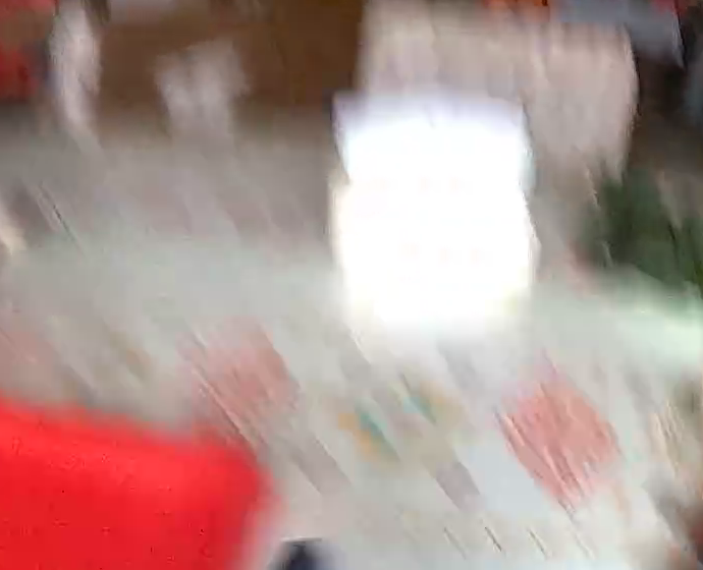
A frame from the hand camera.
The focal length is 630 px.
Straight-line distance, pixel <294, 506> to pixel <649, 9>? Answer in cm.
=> Best guess: 283.9 cm.
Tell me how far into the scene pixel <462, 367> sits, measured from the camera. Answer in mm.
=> Depth: 354 mm.
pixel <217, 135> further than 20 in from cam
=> yes
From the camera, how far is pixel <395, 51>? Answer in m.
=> Somewhere near 0.858 m.
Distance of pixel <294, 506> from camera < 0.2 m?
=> no
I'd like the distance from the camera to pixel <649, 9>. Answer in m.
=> Roughly 2.399 m.
